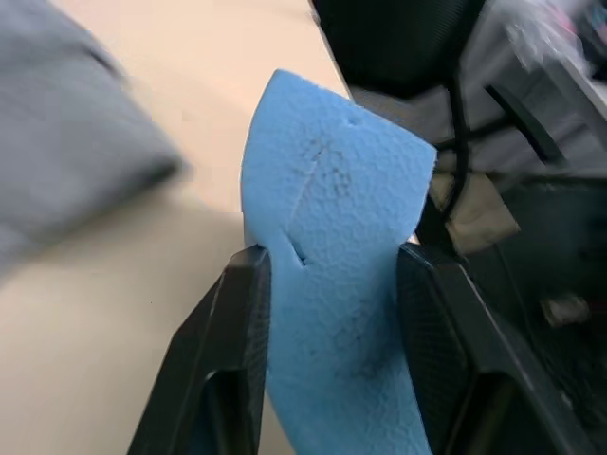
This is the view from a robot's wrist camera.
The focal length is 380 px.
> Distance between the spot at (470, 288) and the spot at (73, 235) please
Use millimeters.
146 millimeters
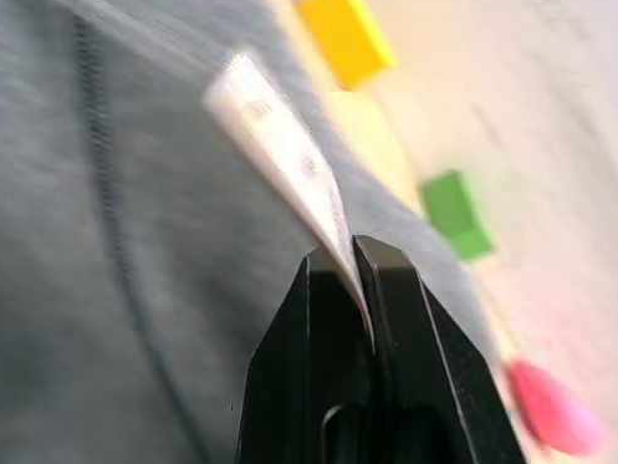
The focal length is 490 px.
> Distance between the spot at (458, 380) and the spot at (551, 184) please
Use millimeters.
530 millimeters
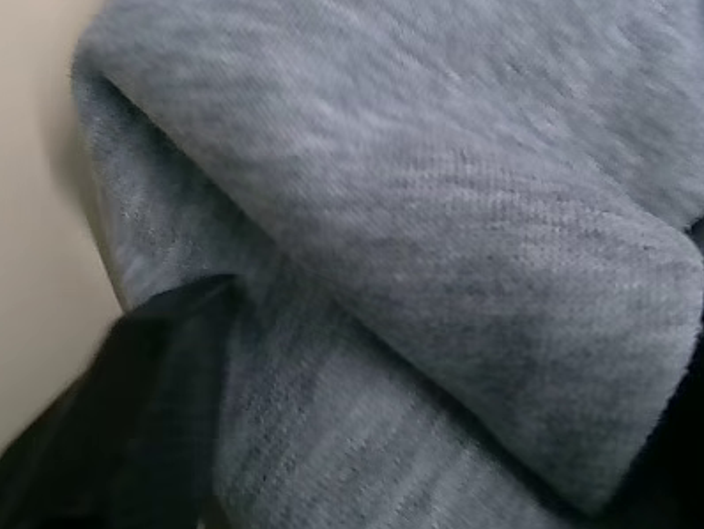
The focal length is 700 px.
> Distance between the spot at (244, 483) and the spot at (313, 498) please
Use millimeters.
9 millimeters
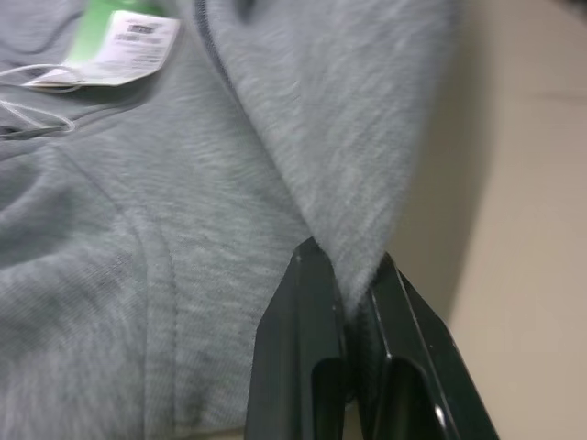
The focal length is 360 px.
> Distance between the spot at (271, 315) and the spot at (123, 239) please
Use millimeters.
50 millimeters
